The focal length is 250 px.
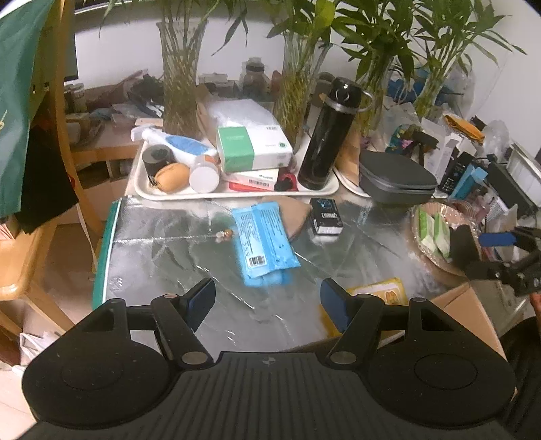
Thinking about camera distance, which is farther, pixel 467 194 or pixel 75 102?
pixel 75 102

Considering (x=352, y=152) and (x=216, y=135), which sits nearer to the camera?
(x=216, y=135)

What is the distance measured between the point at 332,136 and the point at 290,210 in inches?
6.42

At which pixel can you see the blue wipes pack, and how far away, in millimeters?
[264,242], 384 millimeters

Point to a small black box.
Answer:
(325, 217)

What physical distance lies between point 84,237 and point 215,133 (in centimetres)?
76.6

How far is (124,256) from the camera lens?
0.347 meters

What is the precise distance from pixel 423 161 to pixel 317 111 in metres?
0.397

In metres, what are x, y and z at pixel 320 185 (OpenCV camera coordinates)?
(0.112, -0.087, 0.528)

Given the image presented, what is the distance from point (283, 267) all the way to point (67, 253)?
0.929 meters

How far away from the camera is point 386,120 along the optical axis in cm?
66.8

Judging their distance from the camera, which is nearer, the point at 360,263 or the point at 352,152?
the point at 360,263

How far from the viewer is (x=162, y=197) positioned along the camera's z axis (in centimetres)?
41.9

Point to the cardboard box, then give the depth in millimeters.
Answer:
[467,306], 216 millimeters

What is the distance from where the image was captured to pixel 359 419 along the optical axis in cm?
3.9

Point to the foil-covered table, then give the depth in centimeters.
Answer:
[162, 257], 36.2 centimeters

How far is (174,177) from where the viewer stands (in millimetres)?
424

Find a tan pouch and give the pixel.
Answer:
(292, 212)

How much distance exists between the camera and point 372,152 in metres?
0.564

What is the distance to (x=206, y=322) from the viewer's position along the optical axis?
312 millimetres

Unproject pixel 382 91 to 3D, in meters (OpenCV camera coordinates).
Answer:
(0.307, -0.362, 0.557)

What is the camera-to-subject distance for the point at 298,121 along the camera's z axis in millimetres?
552
